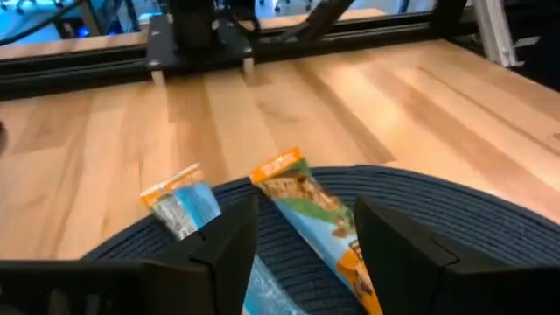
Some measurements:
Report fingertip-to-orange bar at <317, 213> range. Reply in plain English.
Straight-line range from the fingertips to the orange bar at <317, 213>: 55 mm.
